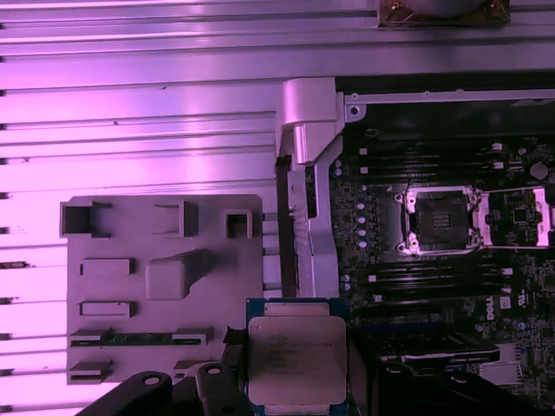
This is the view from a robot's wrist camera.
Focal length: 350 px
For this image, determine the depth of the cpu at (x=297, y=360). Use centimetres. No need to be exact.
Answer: 15
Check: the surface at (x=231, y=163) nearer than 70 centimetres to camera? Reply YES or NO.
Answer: YES.
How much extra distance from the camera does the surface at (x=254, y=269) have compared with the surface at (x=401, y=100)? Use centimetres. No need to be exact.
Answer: 15
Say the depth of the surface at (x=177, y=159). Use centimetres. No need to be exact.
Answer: 40
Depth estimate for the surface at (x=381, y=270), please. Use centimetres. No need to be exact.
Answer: 38
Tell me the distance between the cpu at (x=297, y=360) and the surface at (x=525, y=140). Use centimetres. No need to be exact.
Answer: 39
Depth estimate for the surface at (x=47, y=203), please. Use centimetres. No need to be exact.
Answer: 39
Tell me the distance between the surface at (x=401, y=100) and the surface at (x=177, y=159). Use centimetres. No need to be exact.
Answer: 26
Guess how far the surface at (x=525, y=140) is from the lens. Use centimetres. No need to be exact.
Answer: 39
